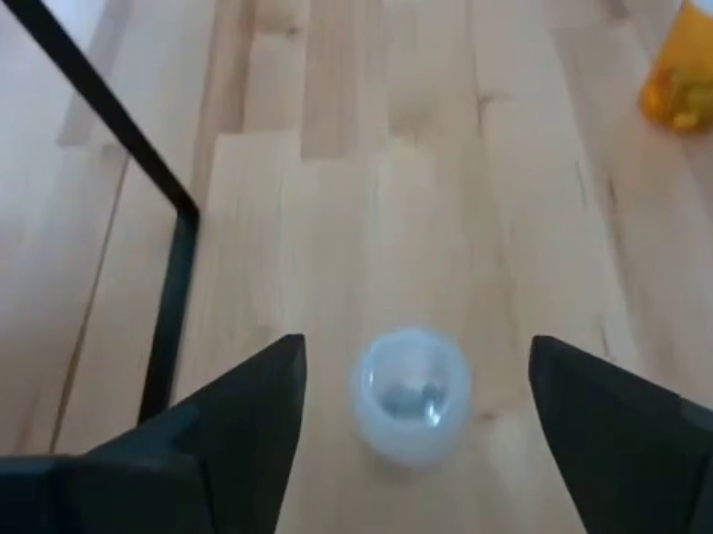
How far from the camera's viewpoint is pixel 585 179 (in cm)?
21.2

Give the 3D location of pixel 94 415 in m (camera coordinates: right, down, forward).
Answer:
(-0.099, 0.056, 0.188)

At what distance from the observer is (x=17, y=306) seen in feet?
0.702

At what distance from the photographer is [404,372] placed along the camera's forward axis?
0.181 meters

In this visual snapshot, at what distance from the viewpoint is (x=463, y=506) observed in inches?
6.25

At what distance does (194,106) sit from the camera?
0.258 meters

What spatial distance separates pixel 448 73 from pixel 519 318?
0.449 feet

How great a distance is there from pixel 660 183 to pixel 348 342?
15.1 cm

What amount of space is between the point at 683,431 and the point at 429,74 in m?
0.225

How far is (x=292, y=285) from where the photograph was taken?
0.668 ft

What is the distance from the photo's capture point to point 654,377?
170mm

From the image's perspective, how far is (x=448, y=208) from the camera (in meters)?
0.213

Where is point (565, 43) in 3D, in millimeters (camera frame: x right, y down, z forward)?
(110, -118, 253)

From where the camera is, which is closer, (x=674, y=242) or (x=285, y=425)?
(x=285, y=425)

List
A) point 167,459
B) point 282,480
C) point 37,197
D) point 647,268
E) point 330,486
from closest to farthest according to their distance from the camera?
point 167,459, point 282,480, point 330,486, point 647,268, point 37,197

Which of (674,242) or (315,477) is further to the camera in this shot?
(674,242)

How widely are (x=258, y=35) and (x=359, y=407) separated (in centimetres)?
21.9

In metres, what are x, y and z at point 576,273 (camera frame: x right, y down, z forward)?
(0.088, 0.002, 0.192)

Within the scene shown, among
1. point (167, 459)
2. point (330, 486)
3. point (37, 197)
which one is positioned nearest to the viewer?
point (167, 459)

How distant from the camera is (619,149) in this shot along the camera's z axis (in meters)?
0.218

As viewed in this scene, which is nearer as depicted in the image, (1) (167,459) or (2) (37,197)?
(1) (167,459)

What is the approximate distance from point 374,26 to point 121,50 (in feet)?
0.482

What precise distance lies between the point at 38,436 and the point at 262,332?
0.091 meters
